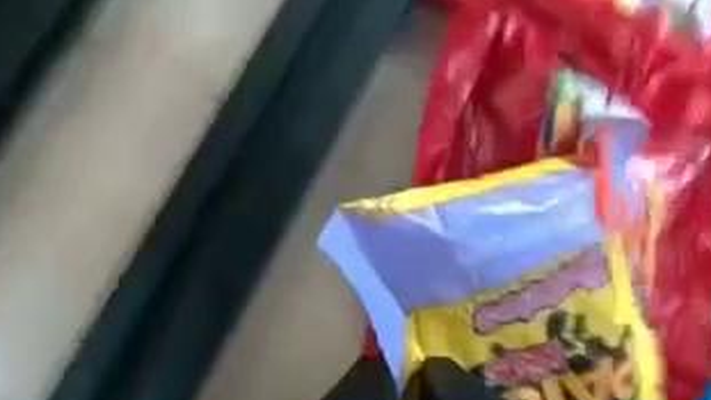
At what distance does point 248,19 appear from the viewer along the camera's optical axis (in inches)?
6.04

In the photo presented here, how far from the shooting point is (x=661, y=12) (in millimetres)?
158

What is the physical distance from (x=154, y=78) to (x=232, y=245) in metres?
0.04

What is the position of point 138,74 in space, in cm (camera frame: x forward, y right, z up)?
(14.5, -4.2, 2.4)

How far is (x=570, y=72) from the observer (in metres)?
0.14

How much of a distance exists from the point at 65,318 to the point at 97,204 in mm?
22

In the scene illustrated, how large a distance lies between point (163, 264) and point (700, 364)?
0.343 feet

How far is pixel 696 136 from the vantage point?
0.15 meters

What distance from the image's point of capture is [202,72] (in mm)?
148

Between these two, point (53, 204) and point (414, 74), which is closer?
point (53, 204)

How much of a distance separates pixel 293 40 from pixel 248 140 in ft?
0.07

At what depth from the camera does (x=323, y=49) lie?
14.3cm

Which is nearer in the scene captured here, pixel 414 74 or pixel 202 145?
pixel 202 145

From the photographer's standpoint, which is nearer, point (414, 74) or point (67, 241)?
point (67, 241)

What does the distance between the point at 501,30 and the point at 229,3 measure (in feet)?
0.18

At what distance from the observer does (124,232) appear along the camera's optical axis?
0.14 m

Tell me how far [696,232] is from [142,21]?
116 millimetres

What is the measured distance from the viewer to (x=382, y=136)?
0.15 meters

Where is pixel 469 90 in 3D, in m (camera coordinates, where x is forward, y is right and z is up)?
(0.139, 0.021, 0.020)

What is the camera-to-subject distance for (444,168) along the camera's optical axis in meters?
0.14

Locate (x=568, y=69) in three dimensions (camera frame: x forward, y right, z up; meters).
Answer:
(0.144, 0.040, 0.025)
